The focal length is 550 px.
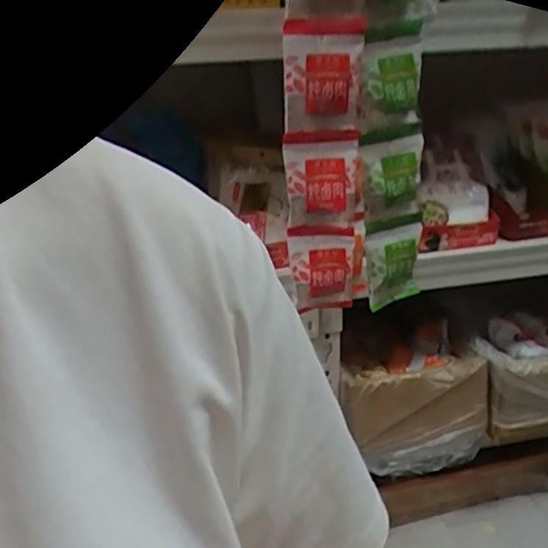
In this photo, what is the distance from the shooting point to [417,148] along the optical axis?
701mm

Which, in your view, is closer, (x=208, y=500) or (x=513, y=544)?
(x=208, y=500)

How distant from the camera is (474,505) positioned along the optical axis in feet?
3.760

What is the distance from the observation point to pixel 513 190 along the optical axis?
984 millimetres

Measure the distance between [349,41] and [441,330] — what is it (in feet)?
2.109

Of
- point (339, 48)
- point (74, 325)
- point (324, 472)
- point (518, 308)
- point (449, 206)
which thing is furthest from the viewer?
point (518, 308)

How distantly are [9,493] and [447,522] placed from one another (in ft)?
3.714

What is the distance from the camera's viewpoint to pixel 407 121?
26.44 inches

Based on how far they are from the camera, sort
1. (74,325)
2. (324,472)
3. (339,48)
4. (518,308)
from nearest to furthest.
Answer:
1. (74,325)
2. (324,472)
3. (339,48)
4. (518,308)

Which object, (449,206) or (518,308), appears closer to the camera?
(449,206)

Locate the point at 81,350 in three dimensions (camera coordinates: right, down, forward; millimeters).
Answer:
(-60, 24, 170)

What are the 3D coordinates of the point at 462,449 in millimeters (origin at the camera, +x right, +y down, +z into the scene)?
(343, 319, 998)

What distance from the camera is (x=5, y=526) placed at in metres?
0.145

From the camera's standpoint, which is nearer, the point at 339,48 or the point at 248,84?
the point at 339,48

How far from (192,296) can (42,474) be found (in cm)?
6.9

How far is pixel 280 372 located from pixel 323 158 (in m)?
0.488

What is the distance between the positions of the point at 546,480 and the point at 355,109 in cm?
92.5

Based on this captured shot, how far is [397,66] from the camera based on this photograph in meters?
0.635

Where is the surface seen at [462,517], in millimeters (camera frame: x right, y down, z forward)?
(384, 496, 1117)

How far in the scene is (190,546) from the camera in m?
0.183

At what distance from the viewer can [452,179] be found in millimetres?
926

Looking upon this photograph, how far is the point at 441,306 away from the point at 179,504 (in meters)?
1.052

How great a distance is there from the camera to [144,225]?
18.2 cm
